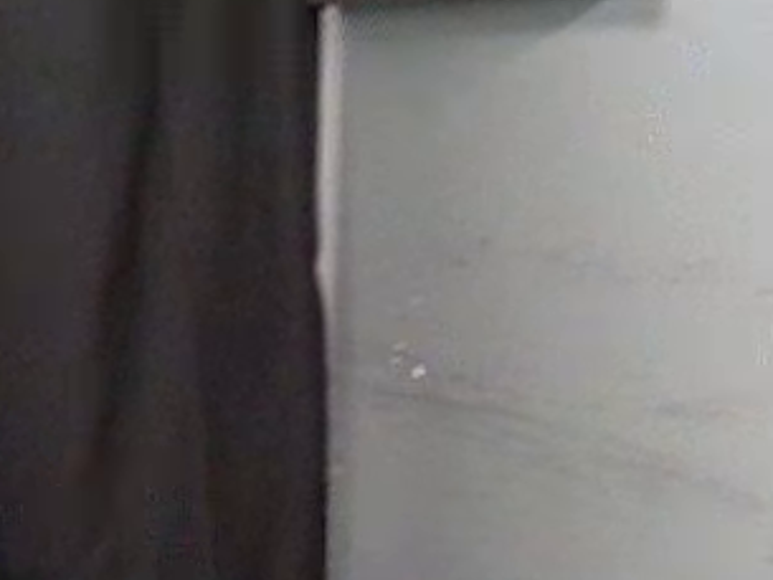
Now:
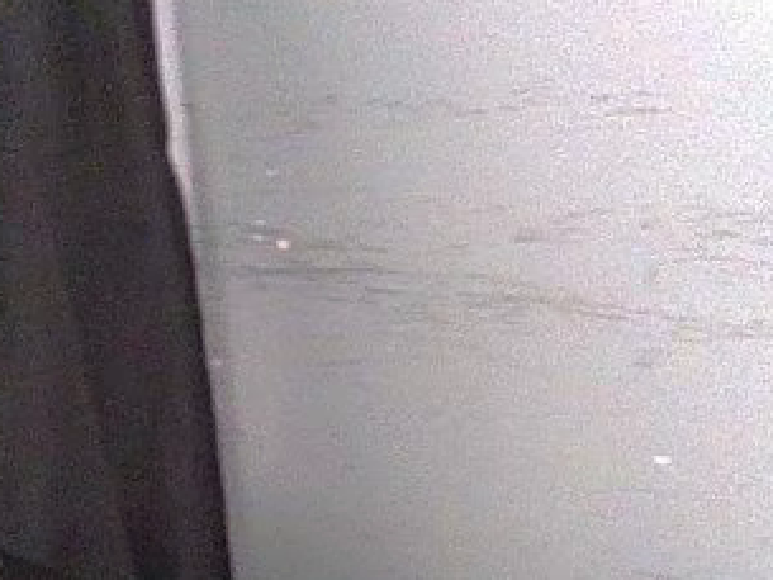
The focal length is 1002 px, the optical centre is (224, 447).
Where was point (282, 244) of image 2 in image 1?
[418, 371]
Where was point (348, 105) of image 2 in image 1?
[503, 249]
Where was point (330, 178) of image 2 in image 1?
[475, 316]
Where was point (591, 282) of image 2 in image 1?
[733, 467]
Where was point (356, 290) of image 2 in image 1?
[486, 427]
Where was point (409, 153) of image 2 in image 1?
[559, 306]
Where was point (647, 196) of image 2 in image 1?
out of view
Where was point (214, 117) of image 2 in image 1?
[365, 237]
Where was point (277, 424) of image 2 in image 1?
[389, 540]
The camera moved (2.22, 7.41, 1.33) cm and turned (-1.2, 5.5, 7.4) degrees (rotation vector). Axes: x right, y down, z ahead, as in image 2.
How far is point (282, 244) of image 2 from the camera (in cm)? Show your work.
Same point in image 1: (418, 371)
Lens distortion: small
With the camera's turn undone = (418, 371) rotated by (1.2, -5.5, -7.4) degrees = (308, 333)
Parallax in y = 333 - 244 = 89 px
Pixels from centre = 333 - 447 = -114 px
Depth = (focal length * move down - pixels from centre * move ahead) / parallax = (1002 * 7.41 - (-114) * 1.33) / 89 = (7424.82 - (-151.62)) / 89 = 7576.44 / 89 = 85.1 cm
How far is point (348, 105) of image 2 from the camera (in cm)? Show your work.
Same point in image 1: (503, 249)
Lens distortion: small
With the camera's turn undone = (503, 249) rotated by (1.2, -5.5, -7.4) degrees = (375, 204)
Parallax in y = 204 - 105 = 99 px
Pixels from centre = 204 - 447 = -243 px
Depth = (focal length * move down - pixels from centre * move ahead) / parallax = (1002 * 7.41 - (-243) * 1.33) / 99 = (7424.82 - (-323.19)) / 99 = 7748.01 / 99 = 78.3 cm
